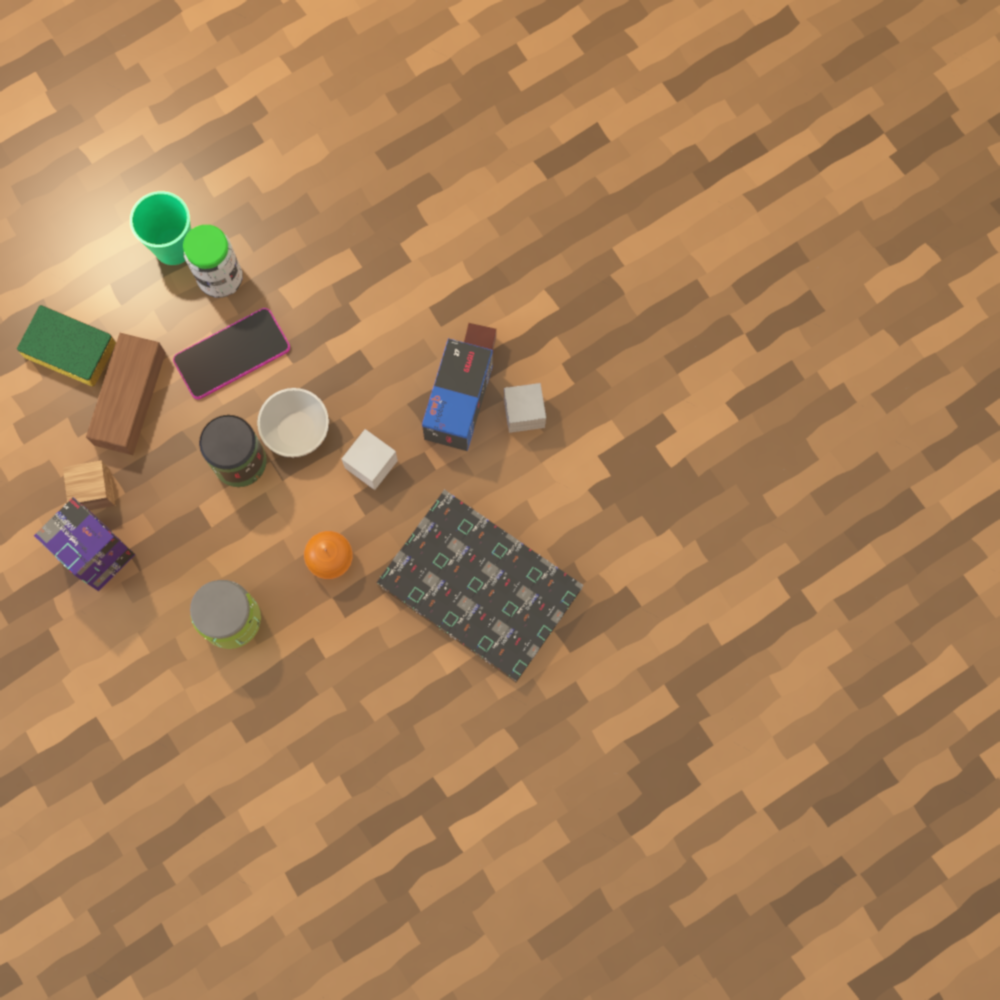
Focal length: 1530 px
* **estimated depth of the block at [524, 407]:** 2.07 m
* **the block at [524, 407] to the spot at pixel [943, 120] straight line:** 0.76 m
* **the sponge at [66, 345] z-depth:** 2.10 m
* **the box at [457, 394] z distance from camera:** 2.05 m
